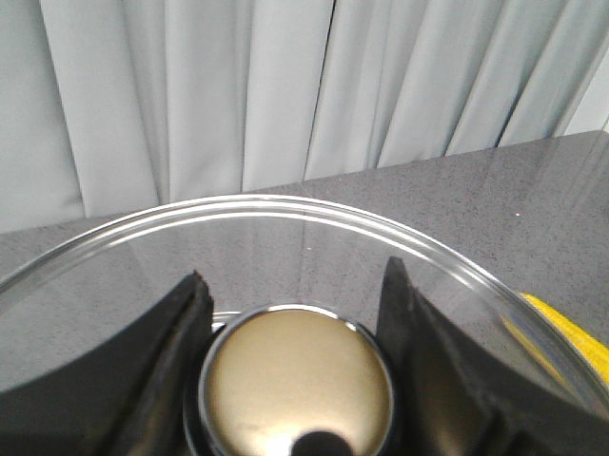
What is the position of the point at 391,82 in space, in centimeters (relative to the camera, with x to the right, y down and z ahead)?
(11.5, -16.7, 62.6)

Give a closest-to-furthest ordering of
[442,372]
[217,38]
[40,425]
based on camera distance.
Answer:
[40,425] → [442,372] → [217,38]

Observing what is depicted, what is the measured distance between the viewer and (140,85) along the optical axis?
474 mm

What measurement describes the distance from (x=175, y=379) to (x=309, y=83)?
0.504 metres

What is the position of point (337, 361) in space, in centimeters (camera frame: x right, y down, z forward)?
(0.7, 3.3, 10.0)

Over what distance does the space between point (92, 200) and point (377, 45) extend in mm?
380

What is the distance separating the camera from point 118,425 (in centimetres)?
6.5

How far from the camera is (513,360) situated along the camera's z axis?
0.166 metres

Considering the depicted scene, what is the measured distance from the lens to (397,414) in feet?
0.312

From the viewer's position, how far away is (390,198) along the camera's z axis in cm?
65.3

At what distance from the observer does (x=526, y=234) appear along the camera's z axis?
0.624 meters

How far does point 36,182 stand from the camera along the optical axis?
19.05 inches

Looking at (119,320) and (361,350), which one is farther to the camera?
(119,320)

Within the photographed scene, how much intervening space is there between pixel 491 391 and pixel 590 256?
2.064ft

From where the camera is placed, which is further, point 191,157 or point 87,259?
point 191,157

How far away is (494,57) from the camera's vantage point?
26.36 inches

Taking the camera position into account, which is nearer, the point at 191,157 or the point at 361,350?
the point at 361,350

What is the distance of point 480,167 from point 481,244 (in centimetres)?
20.6

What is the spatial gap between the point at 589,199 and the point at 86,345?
70.9 centimetres

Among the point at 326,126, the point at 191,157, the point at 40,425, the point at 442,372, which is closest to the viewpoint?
the point at 40,425

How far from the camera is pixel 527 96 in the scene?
2.525 feet

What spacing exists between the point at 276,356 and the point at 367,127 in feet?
1.909

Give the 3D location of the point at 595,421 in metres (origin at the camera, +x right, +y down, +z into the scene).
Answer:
(0.041, 0.030, 0.067)
